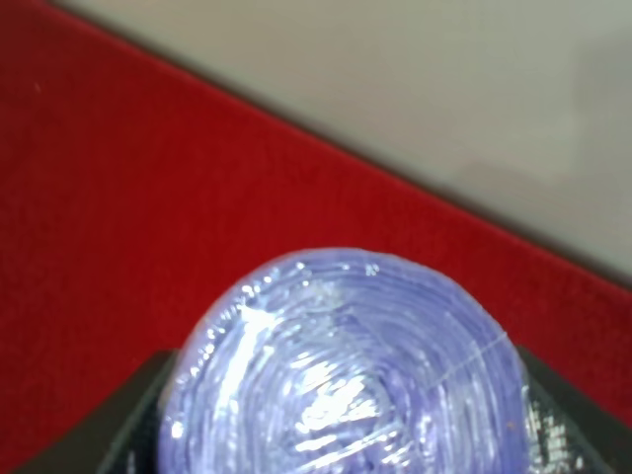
Can you tell how far pixel x=62, y=183 is from the camera in cm? Format: JSON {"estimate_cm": 21.9}
distance from pixel x=236, y=186 to pixel x=27, y=453 in cm? Format: JSON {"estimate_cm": 11.3}
Quick one: depth of pixel x=580, y=114 in cm? Format: JSON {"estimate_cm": 19.7}
Let me know the depth of pixel x=350, y=366. (in cm) Format: JSON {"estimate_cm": 9.5}
Let me know the depth of pixel x=27, y=453. (in cm) Format: JSON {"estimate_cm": 19.0}
Where along the depth axis is pixel x=438, y=247, counting from the camera in cm? Format: JSON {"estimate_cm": 23.1}
